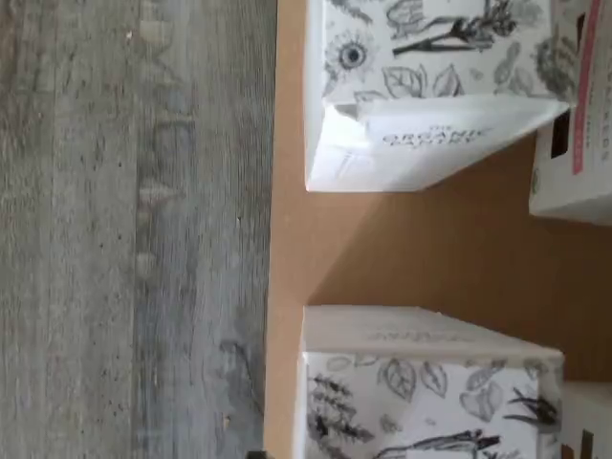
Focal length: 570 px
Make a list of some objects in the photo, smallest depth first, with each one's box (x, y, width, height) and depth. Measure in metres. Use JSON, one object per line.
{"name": "white floral box", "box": [294, 306, 269, 153], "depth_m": 0.136}
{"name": "white floral box", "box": [304, 0, 274, 191], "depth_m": 0.140}
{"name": "white floral box", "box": [561, 382, 51, 77], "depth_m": 0.267}
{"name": "white floral box", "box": [530, 0, 82, 225], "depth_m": 0.273}
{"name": "brown cardboard sheet", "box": [265, 0, 347, 459], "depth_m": 0.325}

